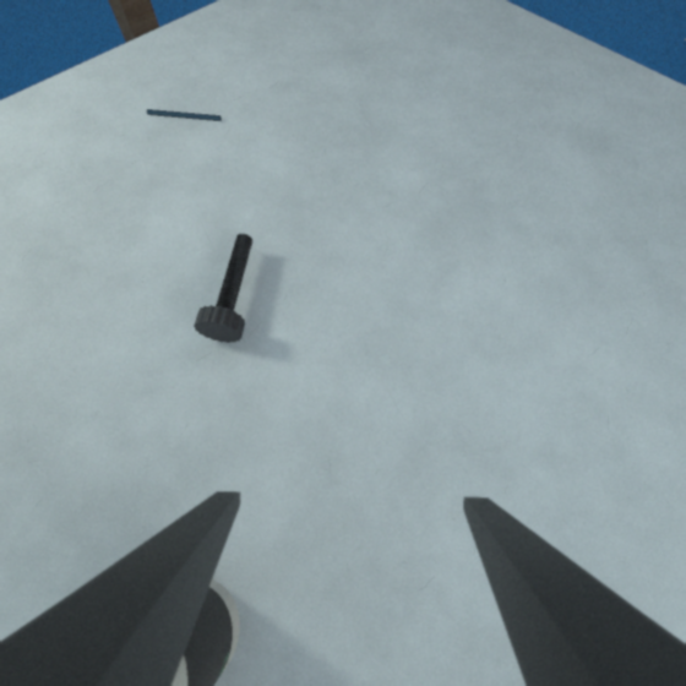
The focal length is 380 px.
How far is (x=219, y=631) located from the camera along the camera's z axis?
0.156 m

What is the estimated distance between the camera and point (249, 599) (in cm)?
19.0

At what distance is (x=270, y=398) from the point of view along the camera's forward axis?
0.233 meters

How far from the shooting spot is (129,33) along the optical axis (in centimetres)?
151.0

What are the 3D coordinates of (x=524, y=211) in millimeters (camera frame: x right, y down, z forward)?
(143, -104, 303)

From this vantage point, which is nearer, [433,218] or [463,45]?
[433,218]

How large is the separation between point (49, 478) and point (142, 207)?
195 millimetres

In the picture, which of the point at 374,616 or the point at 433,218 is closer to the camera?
the point at 374,616

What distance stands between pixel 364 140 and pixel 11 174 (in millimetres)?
283

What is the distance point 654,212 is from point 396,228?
8.26 inches

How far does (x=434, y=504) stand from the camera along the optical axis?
0.211 m

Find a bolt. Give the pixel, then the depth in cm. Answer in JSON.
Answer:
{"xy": [222, 317], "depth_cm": 22.4}

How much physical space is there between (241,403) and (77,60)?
245.5 centimetres

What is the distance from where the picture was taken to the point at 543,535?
0.207m

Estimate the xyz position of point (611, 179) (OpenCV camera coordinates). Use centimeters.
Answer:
(22.4, -13.6, 32.1)

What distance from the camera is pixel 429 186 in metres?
0.311

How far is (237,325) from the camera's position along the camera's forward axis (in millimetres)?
230

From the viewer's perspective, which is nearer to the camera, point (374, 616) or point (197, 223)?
point (374, 616)
